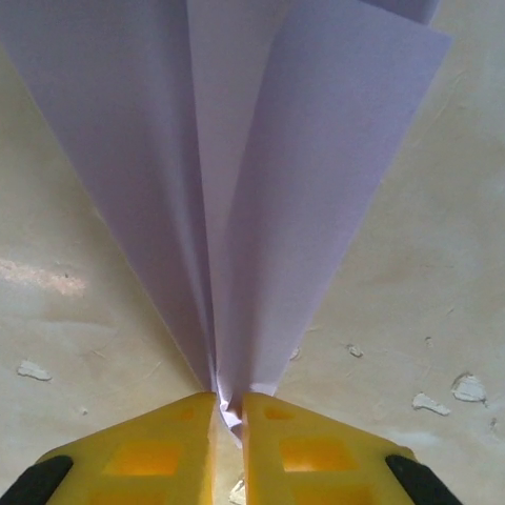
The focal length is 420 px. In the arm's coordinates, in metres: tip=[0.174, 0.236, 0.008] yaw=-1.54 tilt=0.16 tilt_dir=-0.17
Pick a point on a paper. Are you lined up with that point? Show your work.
Paper: pixel (229, 132)
Going straight down, the gripper lands at: (231, 408)
Offset right in the picture ~ 0.000 m
Offset up in the picture ~ 0.061 m
Picture right, in the arm's axes = (cos(yaw), sin(yaw)) = (cos(-1.54), sin(-1.54)) = (0.031, -1.000)
Picture up, in the arm's axes = (-sin(yaw), cos(yaw)) = (1.000, 0.031)
Move = offset right * picture right + offset up * picture up = 0.000 * (0.031, -1.000) + 0.061 * (1.000, 0.031) = (0.061, 0.002) m
Target = tip + move = (0.174, 0.236) + (0.061, 0.002) = (0.235, 0.238) m
Length of the move = sqrt(0.061**2 + 0.002**2) = 0.061 m
Lined up (within 0.02 m)? 0.061 >= 0.02, so no
